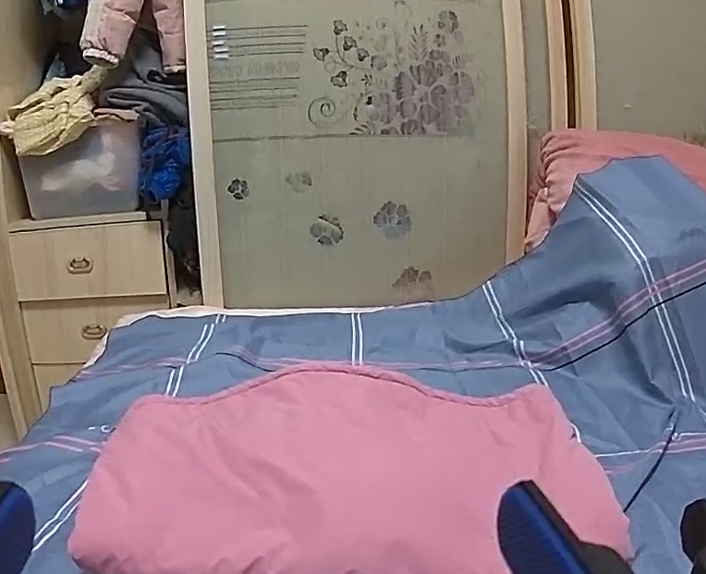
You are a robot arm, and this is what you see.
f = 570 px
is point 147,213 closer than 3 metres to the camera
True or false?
true
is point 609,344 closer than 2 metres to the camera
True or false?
true
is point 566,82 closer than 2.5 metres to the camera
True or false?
true
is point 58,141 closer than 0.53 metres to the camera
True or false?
false
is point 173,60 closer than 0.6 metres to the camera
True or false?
false
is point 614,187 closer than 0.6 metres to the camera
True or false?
false
